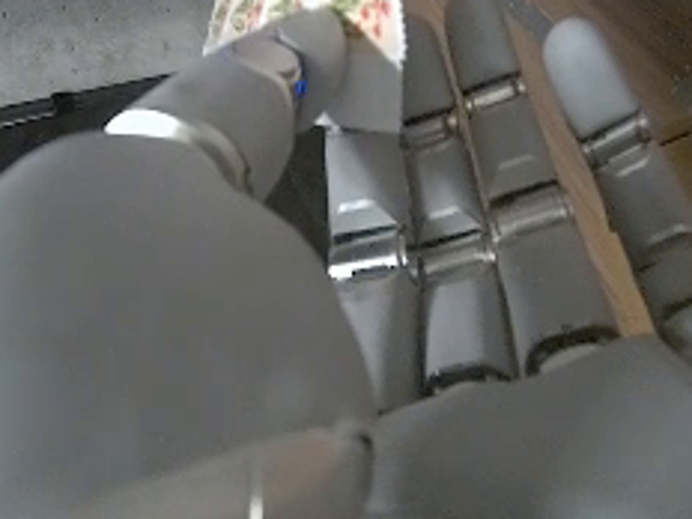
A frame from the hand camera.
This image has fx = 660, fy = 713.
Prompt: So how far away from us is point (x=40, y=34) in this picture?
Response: About 0.842m from the camera.

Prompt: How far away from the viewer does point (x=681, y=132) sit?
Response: Its depth is about 0.242m.

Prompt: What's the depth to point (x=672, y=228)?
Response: Roughly 0.118m from the viewpoint.

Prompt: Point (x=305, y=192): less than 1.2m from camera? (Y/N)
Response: Y

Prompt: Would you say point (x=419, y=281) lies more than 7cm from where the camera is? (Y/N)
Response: Y

